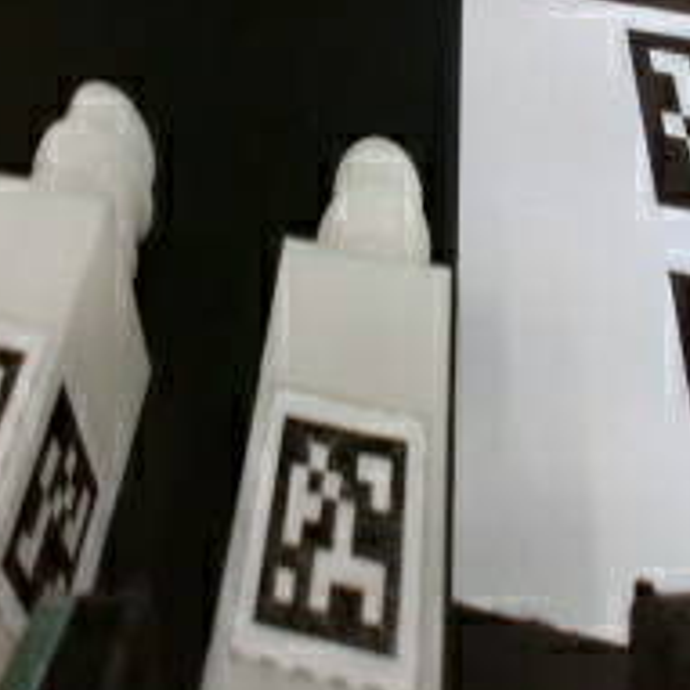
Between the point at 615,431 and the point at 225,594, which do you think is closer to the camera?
the point at 225,594

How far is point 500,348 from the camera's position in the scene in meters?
0.135

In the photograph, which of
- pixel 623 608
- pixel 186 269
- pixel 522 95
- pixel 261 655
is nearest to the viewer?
pixel 261 655

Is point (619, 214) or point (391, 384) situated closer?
point (391, 384)

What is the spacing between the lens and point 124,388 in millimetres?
119

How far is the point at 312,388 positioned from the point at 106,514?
0.050m

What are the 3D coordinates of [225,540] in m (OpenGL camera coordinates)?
(-0.024, -0.022, -0.116)

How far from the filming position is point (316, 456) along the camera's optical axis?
89mm

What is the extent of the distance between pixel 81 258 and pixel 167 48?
0.293 ft

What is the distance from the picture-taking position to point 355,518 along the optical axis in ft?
0.278

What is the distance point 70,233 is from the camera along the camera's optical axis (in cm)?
10.6

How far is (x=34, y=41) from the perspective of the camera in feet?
0.597

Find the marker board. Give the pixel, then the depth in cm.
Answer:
[594,294], 14.1 cm

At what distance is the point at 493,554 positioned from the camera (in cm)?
11.5

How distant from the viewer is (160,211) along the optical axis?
15.3 centimetres

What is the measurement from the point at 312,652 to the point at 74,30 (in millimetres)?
157

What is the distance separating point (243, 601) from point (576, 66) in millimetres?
148

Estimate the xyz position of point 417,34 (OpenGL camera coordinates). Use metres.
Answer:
(0.023, 0.057, -0.184)
